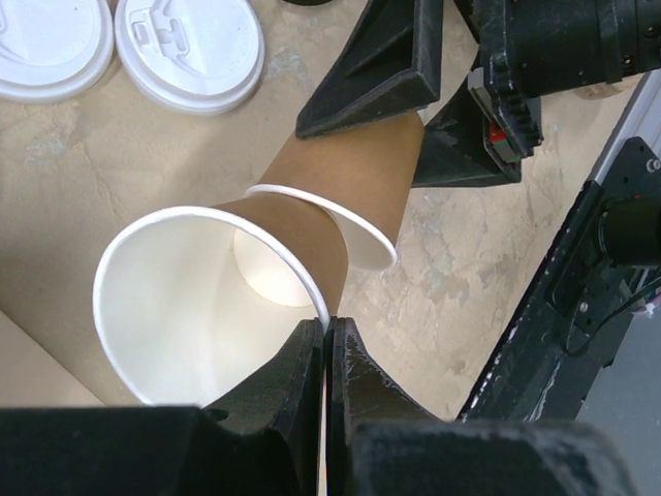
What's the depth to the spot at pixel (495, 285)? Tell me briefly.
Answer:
Roughly 385 mm from the viewpoint.
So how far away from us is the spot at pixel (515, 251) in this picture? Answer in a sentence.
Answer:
That's 393 mm.
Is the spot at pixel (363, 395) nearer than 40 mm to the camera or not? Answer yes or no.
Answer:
no
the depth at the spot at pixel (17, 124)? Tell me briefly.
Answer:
263 mm.
